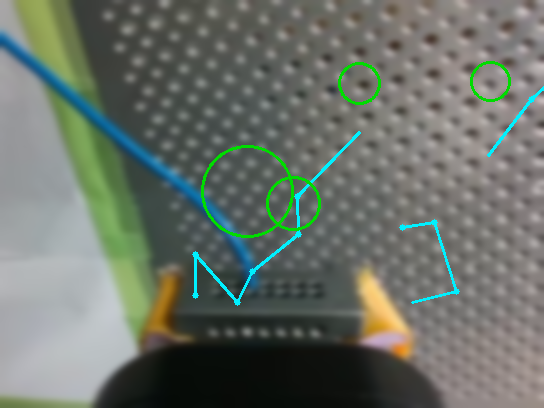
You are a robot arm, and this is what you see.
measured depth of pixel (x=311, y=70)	32 cm
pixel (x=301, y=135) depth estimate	34 cm
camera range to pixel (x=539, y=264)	36 cm
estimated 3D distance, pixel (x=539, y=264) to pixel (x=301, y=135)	19 cm
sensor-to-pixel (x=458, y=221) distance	35 cm
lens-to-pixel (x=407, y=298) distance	39 cm
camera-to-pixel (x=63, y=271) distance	46 cm
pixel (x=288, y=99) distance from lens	33 cm
